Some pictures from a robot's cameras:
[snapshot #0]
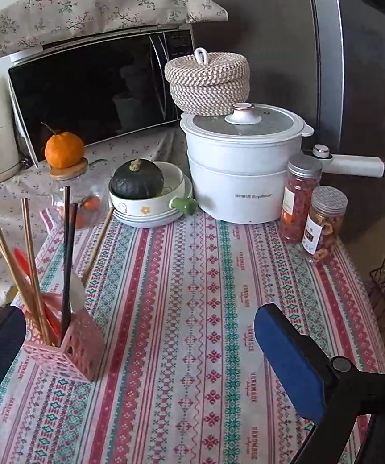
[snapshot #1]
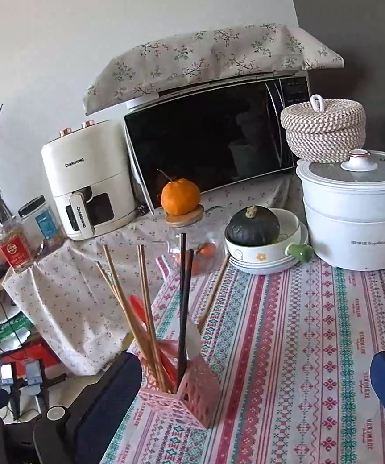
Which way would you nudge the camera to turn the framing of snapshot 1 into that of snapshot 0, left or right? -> Right.
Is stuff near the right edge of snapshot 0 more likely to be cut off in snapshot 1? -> Yes.
